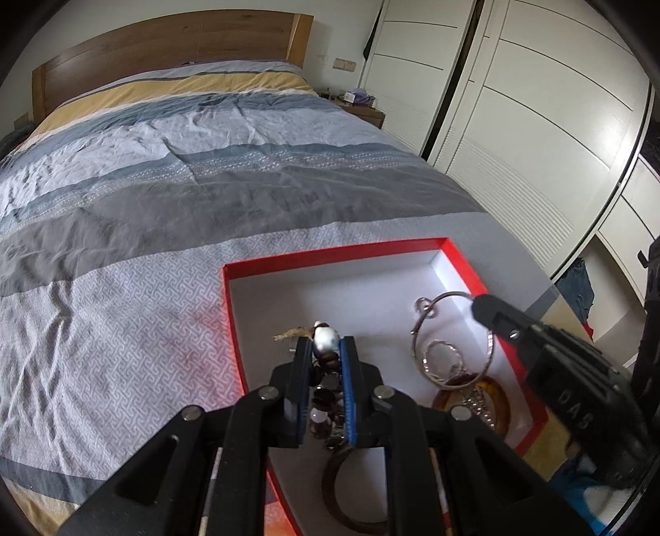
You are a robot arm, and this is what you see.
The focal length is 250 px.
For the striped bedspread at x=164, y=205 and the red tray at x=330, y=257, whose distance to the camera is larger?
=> the striped bedspread
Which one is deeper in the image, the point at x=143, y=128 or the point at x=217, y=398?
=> the point at x=143, y=128
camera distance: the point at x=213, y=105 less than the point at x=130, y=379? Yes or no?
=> no
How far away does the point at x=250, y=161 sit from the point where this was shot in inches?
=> 13.4 in
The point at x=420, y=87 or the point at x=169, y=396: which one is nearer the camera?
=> the point at x=169, y=396
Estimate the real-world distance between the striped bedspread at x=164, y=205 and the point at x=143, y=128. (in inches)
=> 17.1 in
